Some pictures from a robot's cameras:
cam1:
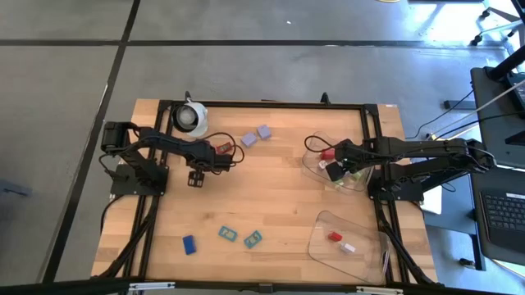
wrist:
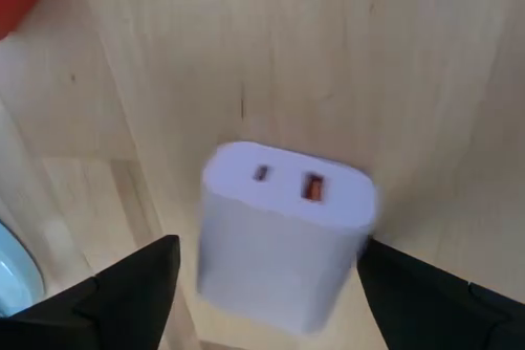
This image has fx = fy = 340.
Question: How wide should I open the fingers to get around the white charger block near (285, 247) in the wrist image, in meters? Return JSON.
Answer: {"answer_m": 0.041}

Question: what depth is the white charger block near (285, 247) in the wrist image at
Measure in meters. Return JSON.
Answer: {"answer_m": 0.084}

